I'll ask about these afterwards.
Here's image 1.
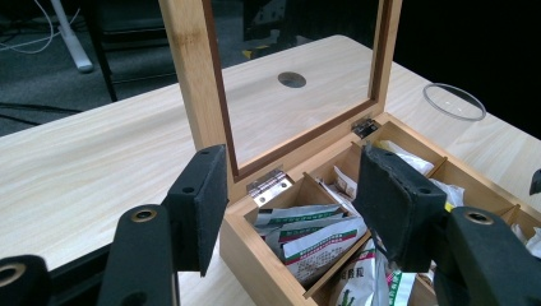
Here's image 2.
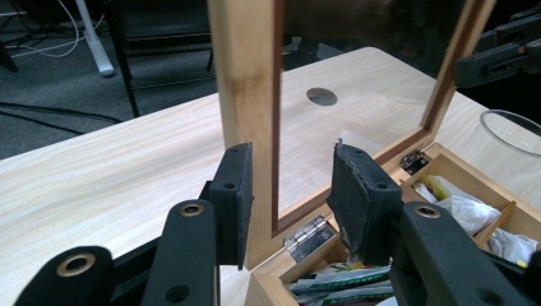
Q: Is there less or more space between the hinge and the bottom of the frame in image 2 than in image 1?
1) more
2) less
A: 2) less
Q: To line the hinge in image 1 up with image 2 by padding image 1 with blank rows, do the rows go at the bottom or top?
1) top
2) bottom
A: 1) top
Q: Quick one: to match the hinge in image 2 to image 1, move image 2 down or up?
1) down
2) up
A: 2) up
